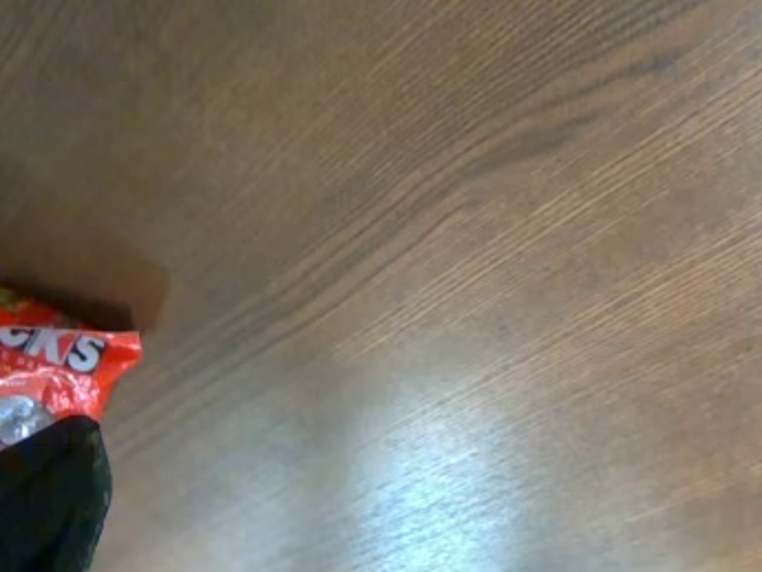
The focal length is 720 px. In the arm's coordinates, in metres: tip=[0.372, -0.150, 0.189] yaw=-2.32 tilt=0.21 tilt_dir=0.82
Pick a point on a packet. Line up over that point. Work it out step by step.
Packet: at (27, 369)
Spot straight below the gripper: (565, 74)
Offset right in the picture ≈ -0.254 m
Offset up in the picture ≈ -0.158 m
Picture right, in the arm's axes = (cos(yaw), sin(yaw)) = (cos(-2.32), sin(-2.32)) = (-0.681, -0.732)
Picture up, in the arm's axes = (-sin(yaw), cos(yaw)) = (0.732, -0.681)
Move = offset right · picture right + offset up · picture up = -0.254 · (-0.681, -0.732) + (-0.158) · (0.732, -0.681) = (0.057, 0.294) m
Target = tip + move = (0.372, -0.150) + (0.057, 0.294) = (0.429, 0.144) m
Distance to move = √(0.057² + 0.294²) = 0.299 m
Lined up to begin with (within 0.02 m)? 0.299 ≥ 0.02, so no
